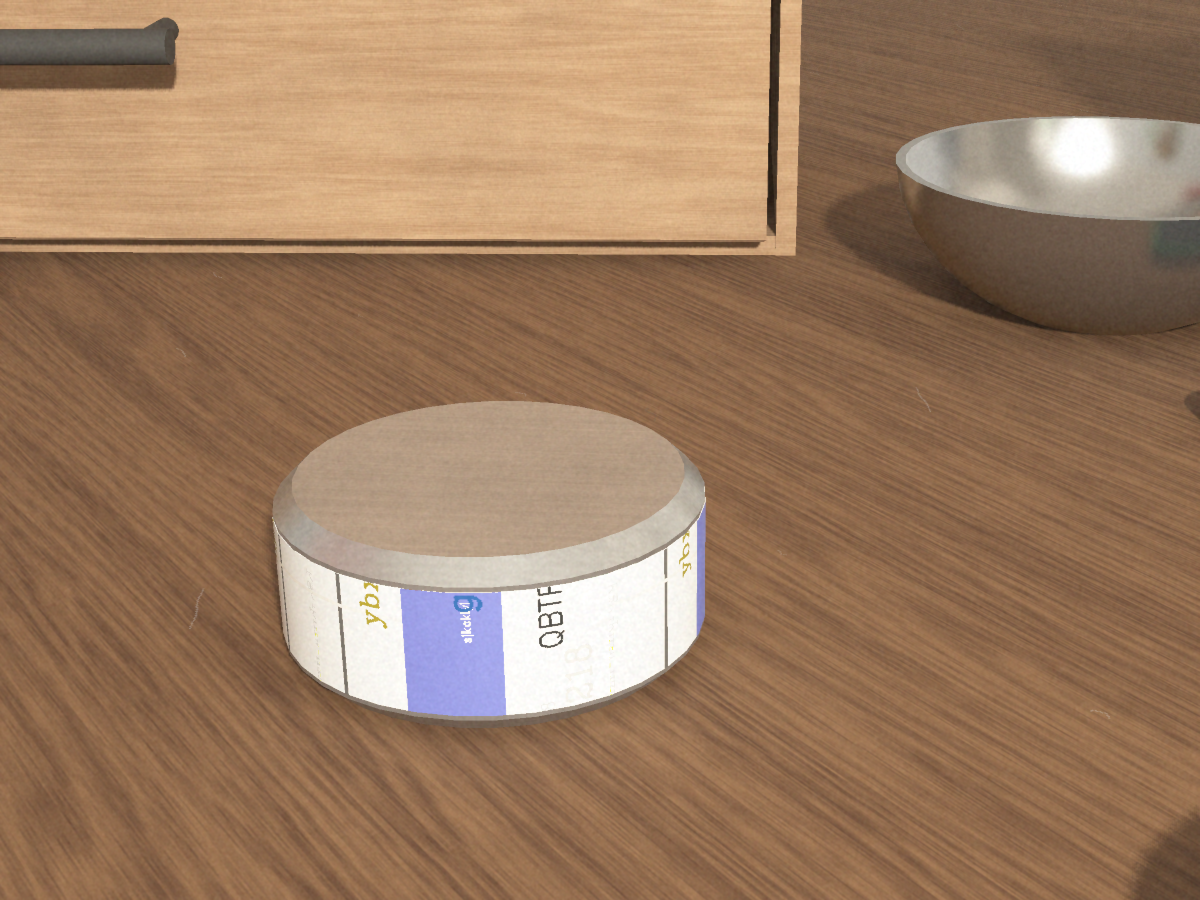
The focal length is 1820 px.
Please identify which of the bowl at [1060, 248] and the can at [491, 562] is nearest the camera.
The can.

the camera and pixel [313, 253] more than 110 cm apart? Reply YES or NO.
NO.

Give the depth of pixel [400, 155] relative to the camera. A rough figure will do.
60 cm.

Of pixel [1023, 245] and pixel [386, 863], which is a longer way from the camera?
Pixel [1023, 245].

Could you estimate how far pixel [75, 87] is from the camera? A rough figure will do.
60 cm.

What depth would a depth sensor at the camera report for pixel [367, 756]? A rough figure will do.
33 cm.

